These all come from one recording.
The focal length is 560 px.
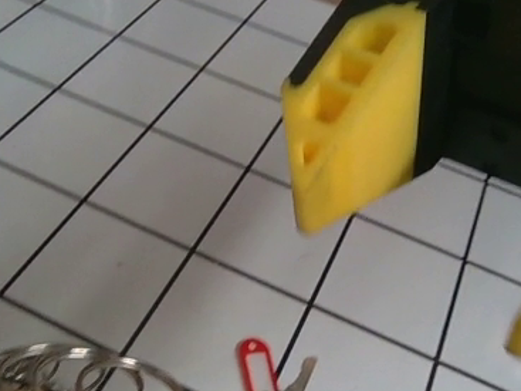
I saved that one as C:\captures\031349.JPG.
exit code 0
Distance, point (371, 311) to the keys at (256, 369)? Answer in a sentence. The distance separating point (371, 311) and the keys at (256, 369) is roughly 10.0 centimetres.
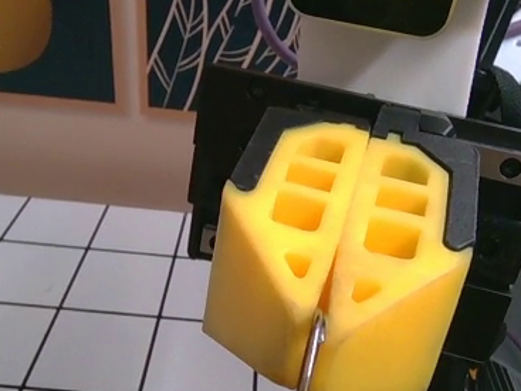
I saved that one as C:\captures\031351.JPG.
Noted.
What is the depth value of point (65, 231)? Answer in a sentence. The distance from the camera to point (65, 231) comes out to 67.0 centimetres.
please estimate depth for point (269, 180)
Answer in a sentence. The distance from the camera to point (269, 180) comes out to 11.5 centimetres.
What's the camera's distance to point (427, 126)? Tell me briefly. The camera sees point (427, 126) at a depth of 14.0 centimetres.
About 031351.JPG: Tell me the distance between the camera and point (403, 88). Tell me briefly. The distance between the lens and point (403, 88) is 16.7 centimetres.
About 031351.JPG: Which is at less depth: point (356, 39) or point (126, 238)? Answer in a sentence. Of point (356, 39) and point (126, 238), the lower depth value goes to point (356, 39).
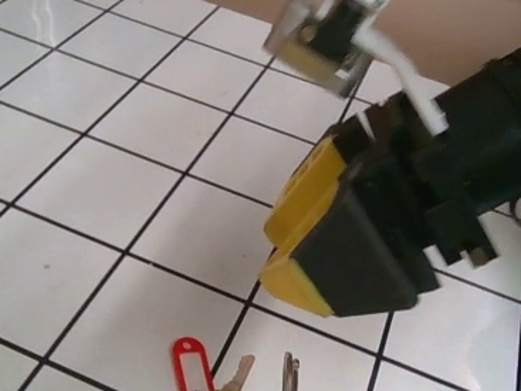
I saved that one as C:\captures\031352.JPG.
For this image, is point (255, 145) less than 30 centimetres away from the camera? No
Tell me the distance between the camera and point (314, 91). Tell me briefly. The image puts point (314, 91) at a depth of 61.0 centimetres.
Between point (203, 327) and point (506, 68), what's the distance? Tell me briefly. As the crow flies, point (203, 327) to point (506, 68) is 25.2 centimetres.
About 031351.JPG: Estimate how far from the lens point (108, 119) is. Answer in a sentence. As far as I can tell, point (108, 119) is 74.0 centimetres from the camera.
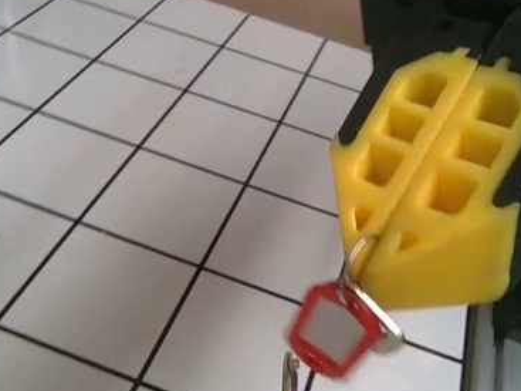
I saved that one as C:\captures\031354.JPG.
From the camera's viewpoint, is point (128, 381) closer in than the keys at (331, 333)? No
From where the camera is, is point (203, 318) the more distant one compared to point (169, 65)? No
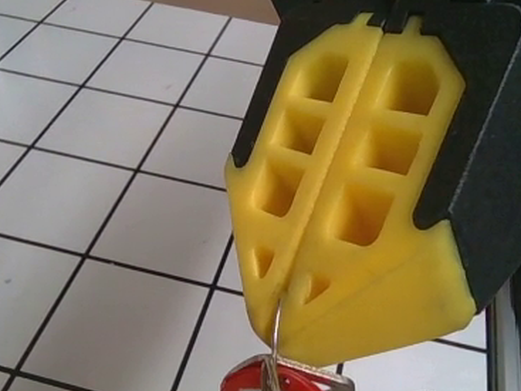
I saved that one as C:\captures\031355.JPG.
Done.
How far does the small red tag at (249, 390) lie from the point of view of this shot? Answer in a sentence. The camera is separated from the small red tag at (249, 390) by 10.5 centimetres.
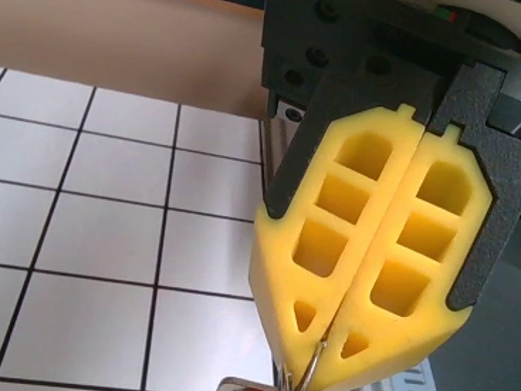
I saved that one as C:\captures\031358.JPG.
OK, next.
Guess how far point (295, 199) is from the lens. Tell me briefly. Along the camera's viewing axis, point (295, 199) is 12.3 centimetres out.
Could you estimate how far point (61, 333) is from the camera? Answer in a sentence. Relative to the camera, point (61, 333) sits at a depth of 41.4 centimetres.
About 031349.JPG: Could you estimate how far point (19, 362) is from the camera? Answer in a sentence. From where the picture was taken, point (19, 362) is about 36.5 centimetres away.
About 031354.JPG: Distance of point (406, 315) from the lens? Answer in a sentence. From where the picture was taken, point (406, 315) is about 40.8 centimetres away.
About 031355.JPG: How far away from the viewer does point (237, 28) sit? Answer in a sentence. Seen from the camera, point (237, 28) lies at a depth of 67.9 centimetres.
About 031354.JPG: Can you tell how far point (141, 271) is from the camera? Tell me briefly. The depth of point (141, 271) is 40.0 centimetres.
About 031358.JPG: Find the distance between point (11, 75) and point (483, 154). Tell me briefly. The straight-line distance between point (11, 75) and point (483, 154) is 63.6 centimetres.
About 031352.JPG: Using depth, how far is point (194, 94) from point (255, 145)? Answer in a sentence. A string stretched from point (194, 94) to point (255, 145) would measure 9.3 centimetres.
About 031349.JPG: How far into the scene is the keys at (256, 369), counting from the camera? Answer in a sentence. The distance between the lens and the keys at (256, 369) is 37.9 centimetres.
